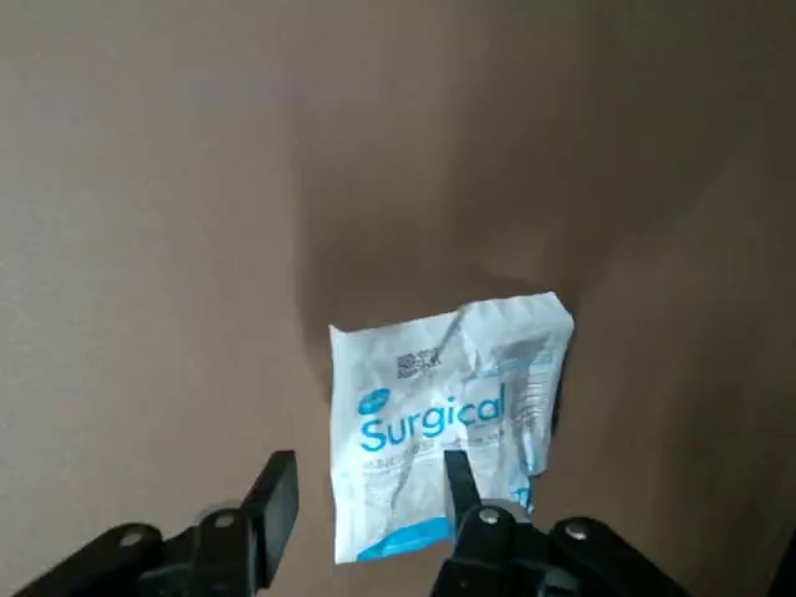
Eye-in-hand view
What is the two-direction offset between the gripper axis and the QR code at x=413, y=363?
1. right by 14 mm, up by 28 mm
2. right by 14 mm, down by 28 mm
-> 1.
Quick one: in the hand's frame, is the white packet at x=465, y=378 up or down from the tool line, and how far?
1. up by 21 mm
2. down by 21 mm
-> 1.
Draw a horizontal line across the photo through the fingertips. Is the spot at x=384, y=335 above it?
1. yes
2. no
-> 1.
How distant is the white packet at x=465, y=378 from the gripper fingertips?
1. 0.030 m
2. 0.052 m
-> 2.
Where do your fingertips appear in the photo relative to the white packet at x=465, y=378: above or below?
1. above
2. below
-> 2.
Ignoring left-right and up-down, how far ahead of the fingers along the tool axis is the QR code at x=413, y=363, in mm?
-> 26 mm
